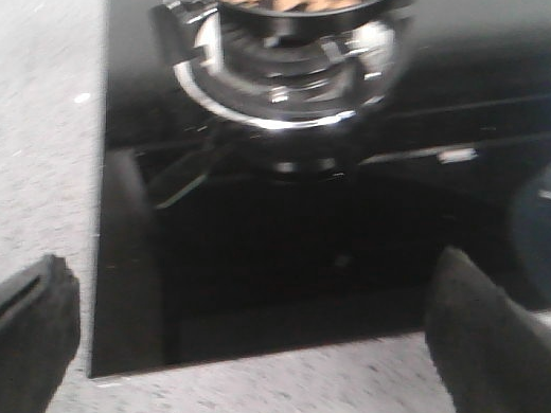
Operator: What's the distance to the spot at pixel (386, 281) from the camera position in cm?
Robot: 30.1cm or so.
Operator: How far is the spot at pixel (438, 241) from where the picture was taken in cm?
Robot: The spot at pixel (438, 241) sits about 31.4cm away.
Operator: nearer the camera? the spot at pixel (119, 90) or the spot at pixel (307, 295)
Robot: It looks like the spot at pixel (307, 295) is nearer.
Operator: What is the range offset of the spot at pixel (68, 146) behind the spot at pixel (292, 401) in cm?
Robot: Just about 9.9cm.
